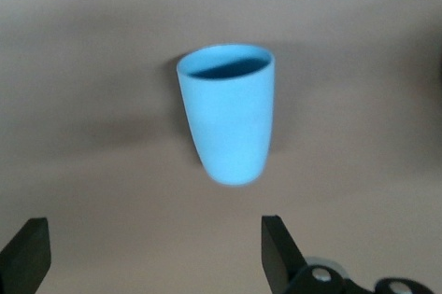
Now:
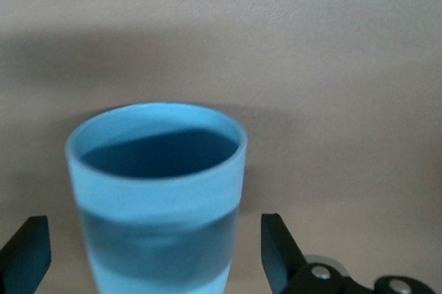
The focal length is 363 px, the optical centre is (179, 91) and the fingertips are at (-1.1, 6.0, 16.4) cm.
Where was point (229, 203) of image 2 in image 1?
[264, 104]
